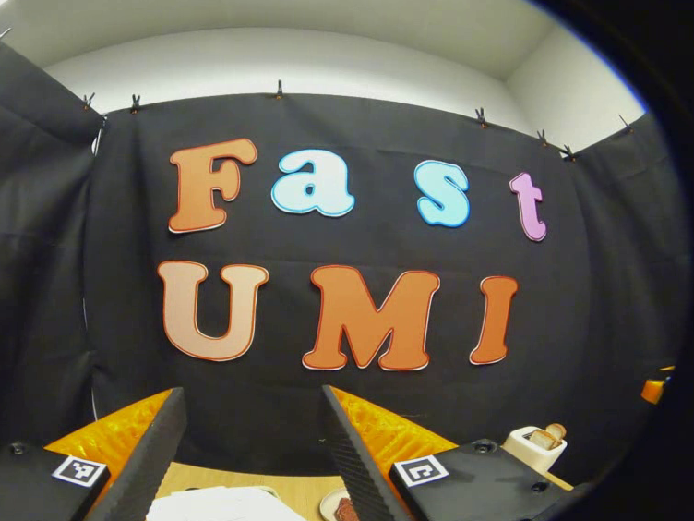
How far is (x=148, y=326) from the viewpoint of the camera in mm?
685

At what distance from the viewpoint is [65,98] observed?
1.618ft

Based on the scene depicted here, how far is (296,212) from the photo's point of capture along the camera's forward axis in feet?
2.574

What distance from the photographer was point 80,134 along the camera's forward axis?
2.038 ft

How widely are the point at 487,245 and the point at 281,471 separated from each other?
989 millimetres

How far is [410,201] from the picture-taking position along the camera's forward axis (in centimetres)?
83.8

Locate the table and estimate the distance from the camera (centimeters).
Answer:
[296,487], 54.9 centimeters

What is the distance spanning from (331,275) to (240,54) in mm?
1114

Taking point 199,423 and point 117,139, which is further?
point 117,139

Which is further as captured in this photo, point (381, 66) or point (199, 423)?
point (381, 66)

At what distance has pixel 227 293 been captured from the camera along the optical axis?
0.723 meters

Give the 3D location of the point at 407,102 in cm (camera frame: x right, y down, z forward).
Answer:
(29.0, -68.2, 99.6)

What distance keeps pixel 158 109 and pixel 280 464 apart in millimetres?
1443

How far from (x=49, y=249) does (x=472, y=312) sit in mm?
1243

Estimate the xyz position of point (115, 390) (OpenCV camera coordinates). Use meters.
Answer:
(-0.680, 0.473, 0.618)

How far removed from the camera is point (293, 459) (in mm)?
676

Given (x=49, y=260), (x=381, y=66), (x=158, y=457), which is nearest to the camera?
(x=158, y=457)

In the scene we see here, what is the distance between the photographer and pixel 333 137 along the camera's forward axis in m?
0.850
